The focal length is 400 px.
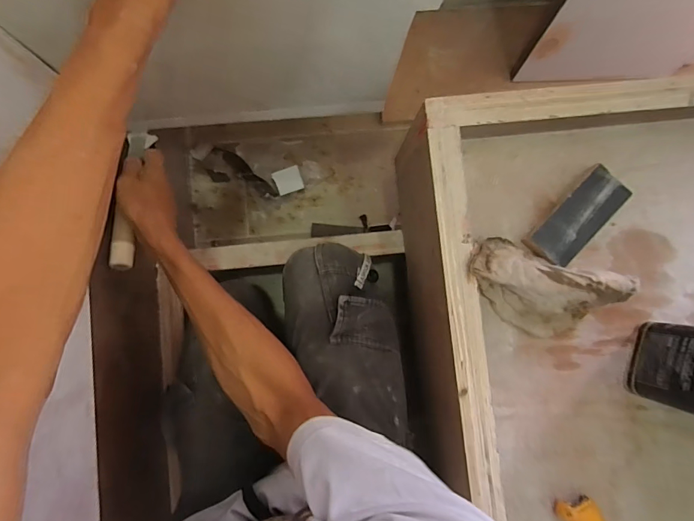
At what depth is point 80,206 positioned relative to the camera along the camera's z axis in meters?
0.236

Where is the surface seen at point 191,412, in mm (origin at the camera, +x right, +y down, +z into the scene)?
(-209, 203, 530)

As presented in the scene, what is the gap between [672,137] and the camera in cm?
49.4

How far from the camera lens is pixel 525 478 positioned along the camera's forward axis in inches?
18.35

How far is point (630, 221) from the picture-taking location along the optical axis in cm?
48.7

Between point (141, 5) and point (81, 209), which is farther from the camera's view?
point (141, 5)

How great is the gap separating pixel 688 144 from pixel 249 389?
0.580m

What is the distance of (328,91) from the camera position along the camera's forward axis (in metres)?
0.491

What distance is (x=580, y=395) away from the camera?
475 mm

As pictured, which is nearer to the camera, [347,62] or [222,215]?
[347,62]

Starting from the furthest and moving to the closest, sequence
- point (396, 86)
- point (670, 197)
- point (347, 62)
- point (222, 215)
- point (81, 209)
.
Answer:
point (396, 86), point (222, 215), point (670, 197), point (347, 62), point (81, 209)

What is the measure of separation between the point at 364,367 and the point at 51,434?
307mm

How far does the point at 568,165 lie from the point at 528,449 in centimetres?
34.1

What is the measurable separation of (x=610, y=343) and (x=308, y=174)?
56.7 cm

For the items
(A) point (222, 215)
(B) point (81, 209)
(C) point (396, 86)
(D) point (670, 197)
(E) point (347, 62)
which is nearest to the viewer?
(B) point (81, 209)

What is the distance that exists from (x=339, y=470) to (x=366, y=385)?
0.180 metres

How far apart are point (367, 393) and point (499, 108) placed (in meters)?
0.353

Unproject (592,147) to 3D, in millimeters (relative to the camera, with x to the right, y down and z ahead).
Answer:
(297, -136, 496)

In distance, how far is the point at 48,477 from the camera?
0.318 m

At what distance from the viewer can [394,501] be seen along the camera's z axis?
27.0 centimetres

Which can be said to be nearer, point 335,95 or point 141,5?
point 141,5

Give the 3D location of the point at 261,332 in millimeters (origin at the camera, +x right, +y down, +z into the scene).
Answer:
(-94, 78, 433)

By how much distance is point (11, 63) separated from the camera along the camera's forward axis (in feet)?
1.054
